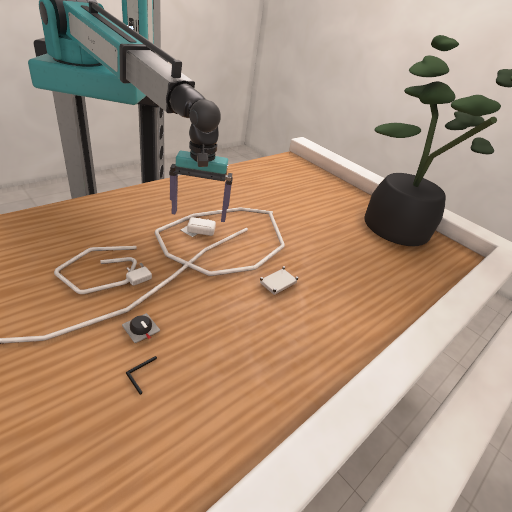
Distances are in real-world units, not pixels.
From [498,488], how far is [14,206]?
9.273 ft

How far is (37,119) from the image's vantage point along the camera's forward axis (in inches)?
90.58

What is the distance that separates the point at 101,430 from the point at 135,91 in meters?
1.04

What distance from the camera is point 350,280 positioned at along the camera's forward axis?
0.99 meters

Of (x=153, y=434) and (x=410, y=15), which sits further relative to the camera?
(x=410, y=15)

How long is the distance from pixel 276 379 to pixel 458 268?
0.75 m

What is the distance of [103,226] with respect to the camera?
101.3cm

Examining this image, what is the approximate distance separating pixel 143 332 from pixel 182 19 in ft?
8.56

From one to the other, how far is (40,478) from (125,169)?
2629mm

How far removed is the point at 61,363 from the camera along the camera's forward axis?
26.34 inches

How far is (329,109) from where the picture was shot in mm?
2790

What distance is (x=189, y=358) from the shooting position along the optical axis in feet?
2.36

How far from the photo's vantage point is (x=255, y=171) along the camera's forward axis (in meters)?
1.45

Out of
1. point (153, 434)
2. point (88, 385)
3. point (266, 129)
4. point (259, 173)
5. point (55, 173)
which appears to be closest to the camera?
point (153, 434)

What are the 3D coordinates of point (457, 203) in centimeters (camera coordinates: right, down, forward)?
(129.5, -33.7, 232.1)

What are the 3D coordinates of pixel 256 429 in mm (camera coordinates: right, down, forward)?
(1, 302, 628)

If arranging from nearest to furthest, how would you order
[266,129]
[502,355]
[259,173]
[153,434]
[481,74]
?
[153,434]
[502,355]
[259,173]
[481,74]
[266,129]

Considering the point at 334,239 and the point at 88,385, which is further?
the point at 334,239

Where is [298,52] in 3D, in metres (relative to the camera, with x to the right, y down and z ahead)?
(0.333, -1.594, 2.830)

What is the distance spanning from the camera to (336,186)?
1.45m

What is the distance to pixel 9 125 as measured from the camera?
2218mm

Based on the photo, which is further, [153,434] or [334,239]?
[334,239]

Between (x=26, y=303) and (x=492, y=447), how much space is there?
1752mm
